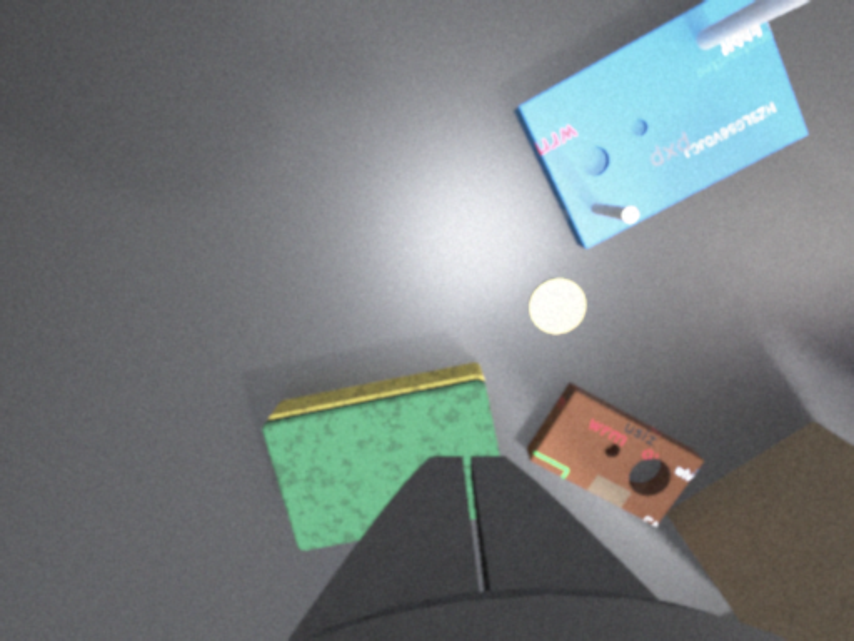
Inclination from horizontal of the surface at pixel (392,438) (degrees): 0°
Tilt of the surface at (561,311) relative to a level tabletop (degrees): 0°
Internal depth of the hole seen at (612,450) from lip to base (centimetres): 0.9 cm
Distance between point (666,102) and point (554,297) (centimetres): 7.9 cm
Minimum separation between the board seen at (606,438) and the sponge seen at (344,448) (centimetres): 1.2 cm
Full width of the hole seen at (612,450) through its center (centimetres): 0.6 cm
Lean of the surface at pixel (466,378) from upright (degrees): 2°
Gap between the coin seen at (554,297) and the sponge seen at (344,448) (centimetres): 2.8 cm
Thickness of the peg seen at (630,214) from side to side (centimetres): 0.4 cm
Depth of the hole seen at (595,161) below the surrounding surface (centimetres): 0.5 cm
